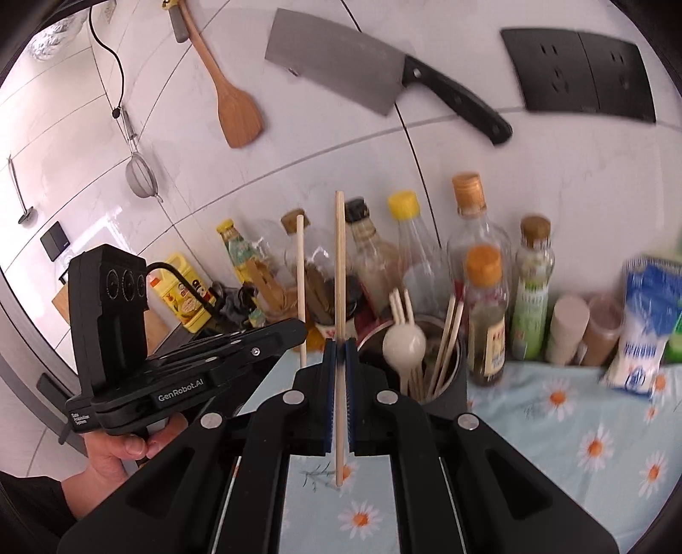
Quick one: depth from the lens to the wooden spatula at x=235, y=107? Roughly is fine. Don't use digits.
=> thirty-one centimetres
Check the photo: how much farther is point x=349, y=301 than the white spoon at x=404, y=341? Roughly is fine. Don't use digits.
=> fourteen centimetres
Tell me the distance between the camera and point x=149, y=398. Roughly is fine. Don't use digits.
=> nine centimetres
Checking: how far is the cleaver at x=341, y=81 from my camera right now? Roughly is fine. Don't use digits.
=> twenty-three centimetres
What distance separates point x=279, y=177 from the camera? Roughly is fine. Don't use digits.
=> thirty-nine centimetres
